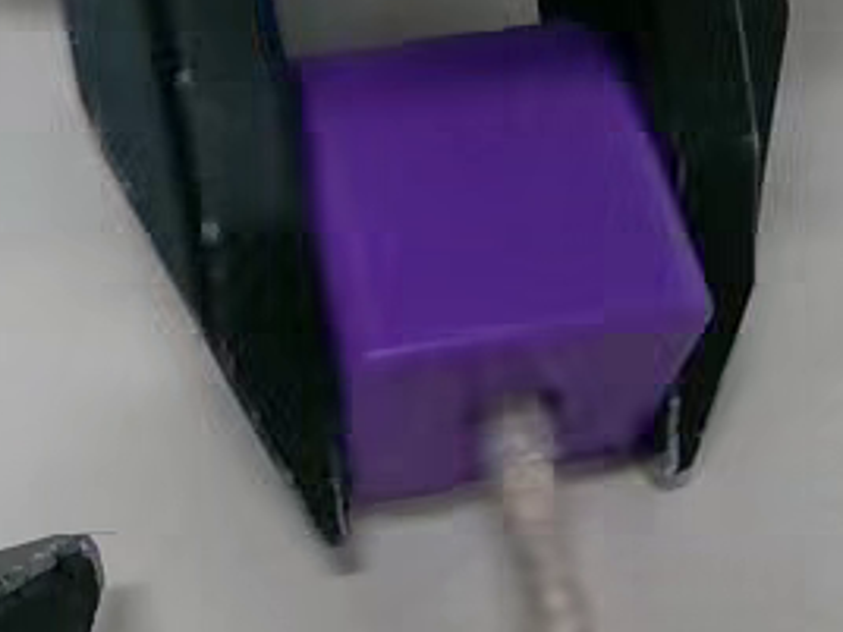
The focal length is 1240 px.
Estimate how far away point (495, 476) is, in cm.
10.4
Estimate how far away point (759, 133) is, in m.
0.106
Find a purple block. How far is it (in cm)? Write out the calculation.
Pixel: (498, 249)
Edge pixels: (322, 285), (682, 227)
Span in pixels = √((682 − 322)² + (285 − 227)²) = 365 px
True span ≈ 2.9 cm
Depth = focal length × true span / span in pixels = 1240 × 2.9 / 365 = 9.9 cm
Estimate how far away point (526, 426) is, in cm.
10.1
